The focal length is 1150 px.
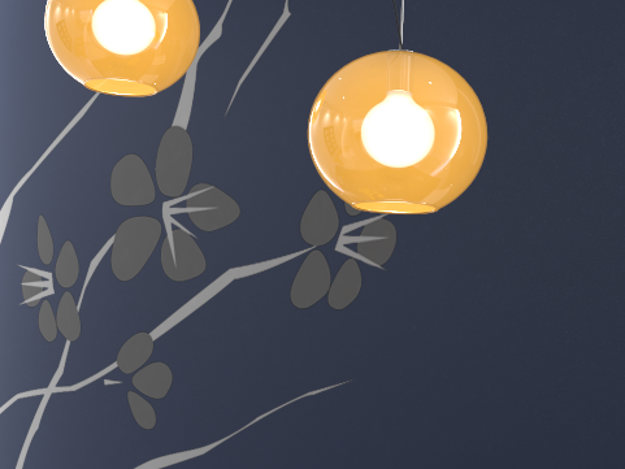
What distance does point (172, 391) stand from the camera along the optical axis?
4.81m

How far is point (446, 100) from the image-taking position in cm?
218

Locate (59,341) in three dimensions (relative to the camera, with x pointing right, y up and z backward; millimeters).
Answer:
(-1127, -482, -5298)

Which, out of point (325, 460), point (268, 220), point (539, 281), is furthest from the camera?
point (268, 220)

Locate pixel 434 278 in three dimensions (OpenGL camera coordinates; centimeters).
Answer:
(43, -15, -405)

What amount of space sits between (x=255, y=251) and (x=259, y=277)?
0.35 ft

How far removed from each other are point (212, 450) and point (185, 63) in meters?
2.19

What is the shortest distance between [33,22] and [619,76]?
3045 mm

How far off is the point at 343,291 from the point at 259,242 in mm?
473

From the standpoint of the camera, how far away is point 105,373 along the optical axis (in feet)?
16.7

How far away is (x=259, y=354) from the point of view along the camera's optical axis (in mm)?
4530

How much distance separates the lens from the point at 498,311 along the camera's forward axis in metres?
3.87

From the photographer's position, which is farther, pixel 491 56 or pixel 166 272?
pixel 166 272

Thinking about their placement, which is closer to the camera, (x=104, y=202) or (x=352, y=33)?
(x=352, y=33)

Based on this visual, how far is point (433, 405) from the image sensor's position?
399 centimetres

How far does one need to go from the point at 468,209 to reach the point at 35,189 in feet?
7.74

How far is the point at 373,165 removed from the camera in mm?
2177

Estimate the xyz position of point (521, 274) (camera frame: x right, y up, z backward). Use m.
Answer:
(0.70, -0.13, -3.83)

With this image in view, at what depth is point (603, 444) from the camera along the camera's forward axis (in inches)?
140

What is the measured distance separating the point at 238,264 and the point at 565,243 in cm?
146

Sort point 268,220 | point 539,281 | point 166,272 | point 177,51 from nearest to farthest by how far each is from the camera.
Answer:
point 177,51 < point 539,281 < point 268,220 < point 166,272

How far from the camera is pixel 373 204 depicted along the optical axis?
241 cm

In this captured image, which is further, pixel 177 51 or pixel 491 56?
pixel 491 56
